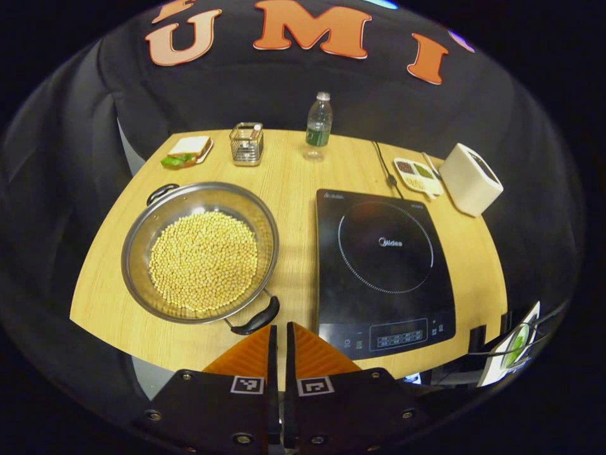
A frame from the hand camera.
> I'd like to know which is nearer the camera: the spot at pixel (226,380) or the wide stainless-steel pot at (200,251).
spot at pixel (226,380)
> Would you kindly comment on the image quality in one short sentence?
The picture is reasonably bright and clear over the table, with strong fisheye distortion and dark edges.
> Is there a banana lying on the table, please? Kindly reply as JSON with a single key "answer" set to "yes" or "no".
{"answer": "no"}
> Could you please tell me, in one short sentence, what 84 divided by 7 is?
84 divided by 7 is 12.
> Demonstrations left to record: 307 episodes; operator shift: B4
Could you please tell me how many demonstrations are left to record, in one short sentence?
There are 307 episodes left to record.
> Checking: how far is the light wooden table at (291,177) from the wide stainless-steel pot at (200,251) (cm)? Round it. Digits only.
29
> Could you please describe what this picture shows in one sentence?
A fisheye view from above a gripper shows a wooden table holding various kitchen items, including a metal pot of small yellowish round pieces and a black cooktop, with dark fabric behind.
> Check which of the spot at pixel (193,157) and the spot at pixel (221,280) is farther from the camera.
spot at pixel (193,157)
